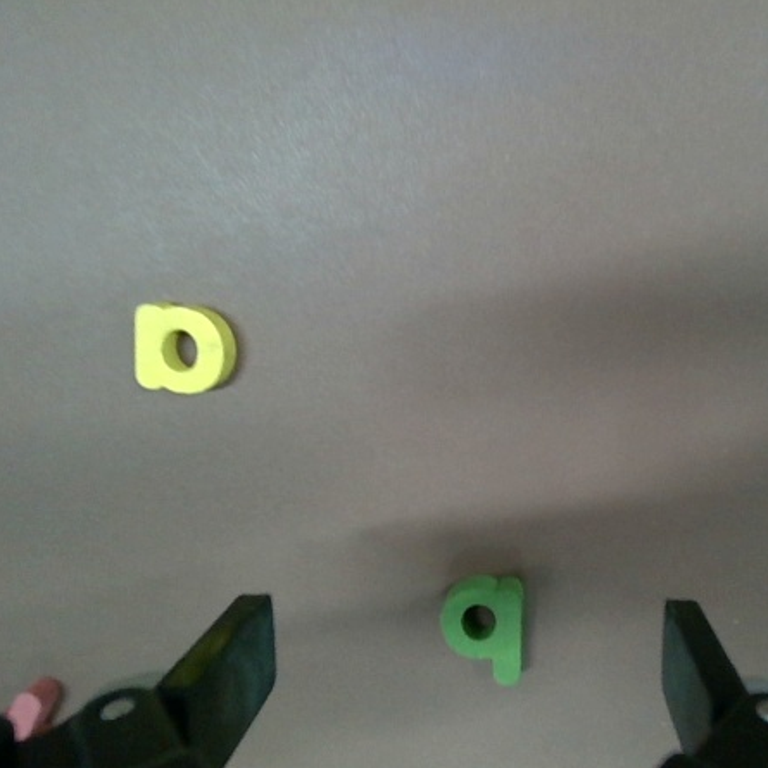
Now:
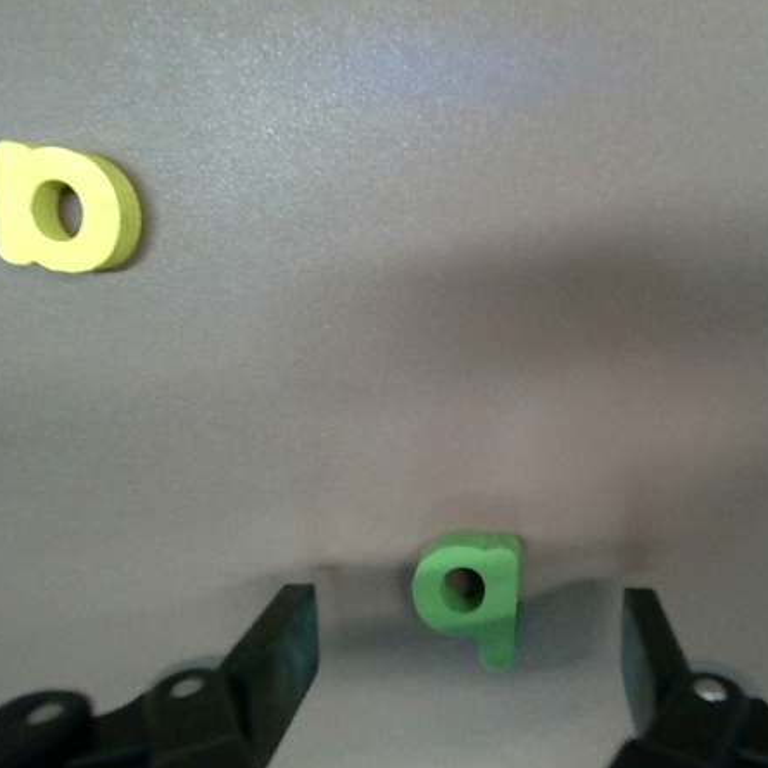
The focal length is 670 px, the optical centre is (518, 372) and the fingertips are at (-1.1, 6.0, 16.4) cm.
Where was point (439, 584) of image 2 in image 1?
[461, 618]
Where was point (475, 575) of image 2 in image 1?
[488, 611]
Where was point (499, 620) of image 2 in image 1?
[508, 643]
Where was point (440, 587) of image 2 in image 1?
[462, 621]
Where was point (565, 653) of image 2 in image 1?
[568, 664]
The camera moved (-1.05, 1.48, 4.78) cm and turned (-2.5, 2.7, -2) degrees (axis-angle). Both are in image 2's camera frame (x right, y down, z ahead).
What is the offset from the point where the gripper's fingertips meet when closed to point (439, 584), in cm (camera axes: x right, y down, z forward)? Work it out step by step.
Match in image 1: (461, 618)
Lens distortion: small
With the camera's turn undone = (461, 618) rotated by (2.5, -2.7, 2) degrees = (422, 584)
Parallax in x = 422 - 439 = -17 px
Pixels from centre = 422 - 518 = -96 px
Depth = (focal length · move right - pixels from centre · move ahead) / parallax = (670 · (-1.05) - (-96) · 4.78) / (-17) = (-703.5 - (-458.88)) / (-17) = -244.62 / (-17) = 14.4 cm
Right of the camera = (x - centre x) · depth / focal length = (439 - 518) · 14.4 / 670 = -1.7 cm
Down from the camera = (y - centre y) · depth / focal length = (584 - 372) · 14.4 / 670 = 4.6 cm
From the fingertips = (right, down, depth) - fingertips = (-1.7, 4.6, 14.4) - (-1.1, 6.0, 16.4) = (-0.6, -1.4, -2.0) cm
If I closed now, would that point be between the fingertips? maybe
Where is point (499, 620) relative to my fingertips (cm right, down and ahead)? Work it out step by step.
Match in image 1: (508, 643)
Lens distortion: small
With the camera's turn undone = (508, 643) rotated by (2.5, -2.7, 2) degrees = (468, 609)
Parallax in x = 468 - 499 = -31 px
Pixels from centre = 468 - 518 = -50 px
Depth = (focal length · move right - pixels from centre · move ahead) / parallax = (670 · (-1.05) - (-50) · 4.78) / (-31) = (-703.5 - (-239)) / (-31) = -464.5 / (-31) = 15.0 cm
Right of the camera = (x - centre x) · depth / focal length = (499 - 518) · 15.0 / 670 = -0.4 cm
Down from the camera = (y - centre y) · depth / focal length = (620 - 372) · 15.0 / 670 = 5.6 cm
From the fingertips = (right, down, depth) - fingertips = (-0.4, 5.6, 15.0) - (-1.1, 6.0, 16.4) = (0.7, -0.4, -1.4) cm
If I closed now, would that point be between the fingertips? yes
